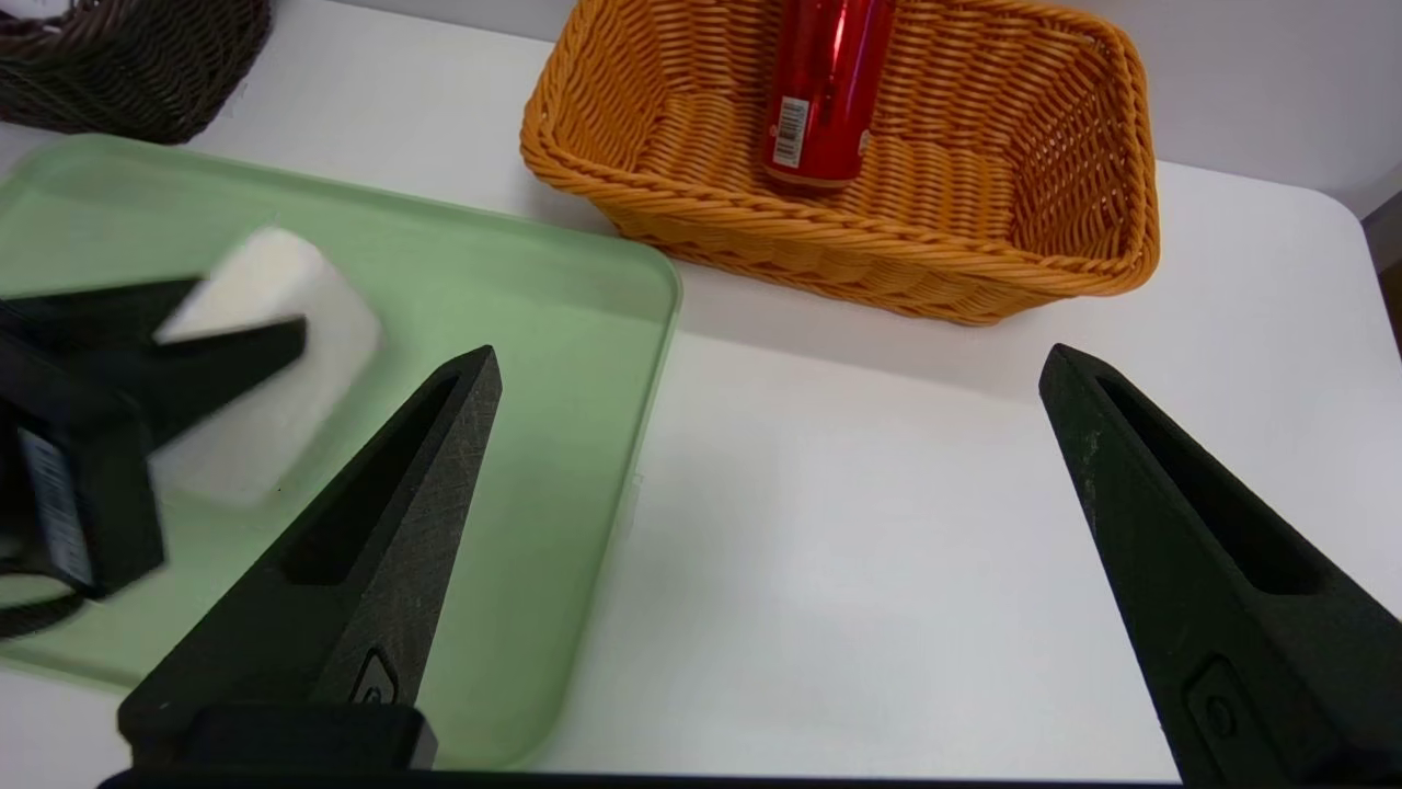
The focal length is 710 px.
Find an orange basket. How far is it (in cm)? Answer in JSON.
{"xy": [985, 218], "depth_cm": 42.0}
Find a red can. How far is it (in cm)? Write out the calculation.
Location: (823, 100)
Endpoints: (774, 80), (875, 97)
Span in pixels = √((875 − 774)² + (97 − 80)²) = 102 px
Real span ≈ 5.4 cm
Depth = focal length × real span / span in pixels = 710 × 5.4 / 102 = 37.6 cm
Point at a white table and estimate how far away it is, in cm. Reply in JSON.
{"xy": [876, 526], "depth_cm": 33.8}
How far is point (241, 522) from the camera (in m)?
0.321
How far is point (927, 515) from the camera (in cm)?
34.2
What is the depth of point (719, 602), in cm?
31.8
